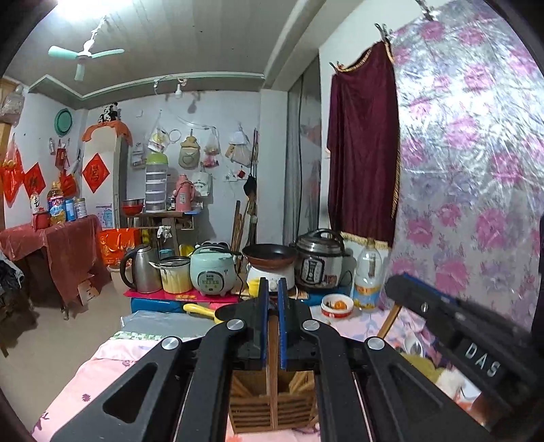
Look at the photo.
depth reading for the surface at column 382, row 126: 0.66 meters.
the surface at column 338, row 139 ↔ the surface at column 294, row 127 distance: 1.29 meters.
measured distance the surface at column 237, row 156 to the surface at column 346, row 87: 1.61 meters.
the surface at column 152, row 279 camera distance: 0.86 meters.
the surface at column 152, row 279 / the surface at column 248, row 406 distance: 0.83 meters.
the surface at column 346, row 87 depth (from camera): 0.91 meters.
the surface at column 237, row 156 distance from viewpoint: 2.28 meters.
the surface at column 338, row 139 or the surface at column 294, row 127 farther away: The surface at column 294, row 127.
